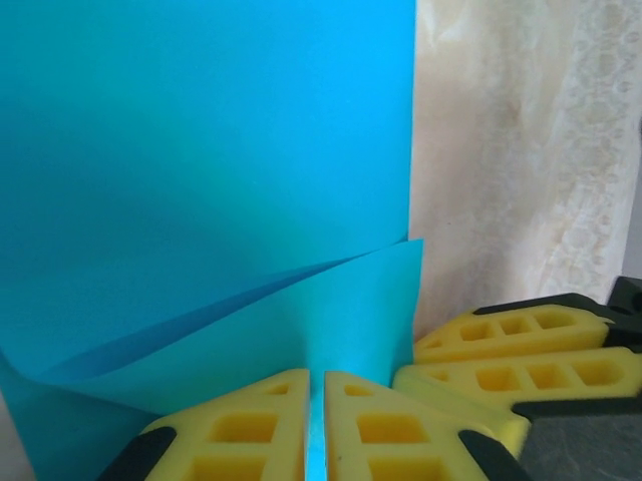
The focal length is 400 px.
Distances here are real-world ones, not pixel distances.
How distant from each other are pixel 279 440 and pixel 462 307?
0.118 meters

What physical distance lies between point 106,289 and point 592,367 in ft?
0.341

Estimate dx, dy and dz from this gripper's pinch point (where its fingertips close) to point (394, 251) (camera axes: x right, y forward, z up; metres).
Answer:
(0.023, 0.022, 0.032)

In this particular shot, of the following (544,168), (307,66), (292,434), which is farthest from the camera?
(544,168)

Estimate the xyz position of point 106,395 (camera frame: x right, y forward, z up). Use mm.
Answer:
(-34, 64, -25)

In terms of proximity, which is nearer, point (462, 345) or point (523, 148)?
point (462, 345)

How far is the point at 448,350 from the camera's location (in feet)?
0.374

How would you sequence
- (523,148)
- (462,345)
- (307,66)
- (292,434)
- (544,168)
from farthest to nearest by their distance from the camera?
1. (544,168)
2. (523,148)
3. (462,345)
4. (307,66)
5. (292,434)

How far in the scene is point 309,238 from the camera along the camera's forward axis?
0.091 meters

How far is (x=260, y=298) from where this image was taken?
0.276ft

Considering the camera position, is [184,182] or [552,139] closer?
[184,182]

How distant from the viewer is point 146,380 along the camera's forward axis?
0.068 metres

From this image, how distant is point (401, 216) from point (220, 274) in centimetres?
6.2

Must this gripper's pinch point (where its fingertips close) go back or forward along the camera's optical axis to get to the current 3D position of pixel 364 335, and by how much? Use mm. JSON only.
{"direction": "forward", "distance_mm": 17}

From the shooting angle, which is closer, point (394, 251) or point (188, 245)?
point (188, 245)

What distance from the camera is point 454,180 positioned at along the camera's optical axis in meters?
0.138

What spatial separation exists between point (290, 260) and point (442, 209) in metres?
0.070

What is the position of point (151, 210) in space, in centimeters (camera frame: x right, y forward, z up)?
(-2.7, 6.5, 0.5)

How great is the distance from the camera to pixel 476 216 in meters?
0.155

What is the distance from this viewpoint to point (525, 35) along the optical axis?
16.2 cm

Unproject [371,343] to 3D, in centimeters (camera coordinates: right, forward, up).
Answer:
(1.6, 11.4, -2.9)

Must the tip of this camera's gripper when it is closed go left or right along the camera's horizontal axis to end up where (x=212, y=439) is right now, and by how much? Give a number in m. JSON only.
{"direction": "left", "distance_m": 0.017}

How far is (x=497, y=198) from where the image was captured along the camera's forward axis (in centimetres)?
16.6

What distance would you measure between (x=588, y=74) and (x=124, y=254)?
28.2 cm

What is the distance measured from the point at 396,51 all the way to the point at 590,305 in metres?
0.091

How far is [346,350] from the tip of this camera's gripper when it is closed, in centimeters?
1.6

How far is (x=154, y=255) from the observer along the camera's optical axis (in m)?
0.067
